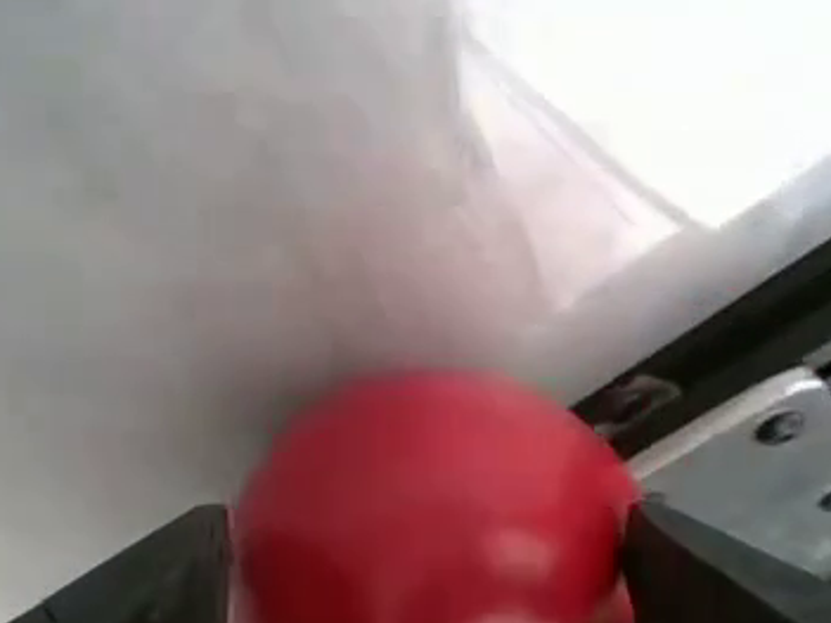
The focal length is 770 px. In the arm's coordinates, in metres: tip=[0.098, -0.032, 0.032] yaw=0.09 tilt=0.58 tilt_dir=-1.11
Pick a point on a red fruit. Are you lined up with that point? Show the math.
Red fruit: at (432, 574)
Going straight down, the gripper lands at: (365, 334)
Error right in the picture ≈ -0.003 m
Error up in the picture ≈ 0.007 m (measured parallel to the ground, though from here the point appears below the landing spot)
Picture right, in the arm's axes = (cos(yaw), sin(yaw)) = (cos(0.09), sin(0.09)) = (0.996, 0.090)
Picture up, in the arm's axes = (-sin(yaw), cos(yaw)) = (-0.090, 0.996)
Move = error right × picture right + error up × picture up = -0.003 × (0.996, 0.090) + 0.007 × (-0.090, 0.996) = (-0.004, 0.007) m
Goal = tip + move = (0.098, -0.032) + (-0.004, 0.007) = (0.094, -0.025) m
Length of the move = √((-0.004)² + 0.007²) = 0.008 m
Lined up (within 0.02 m)? 0.008 < 0.02, so yes
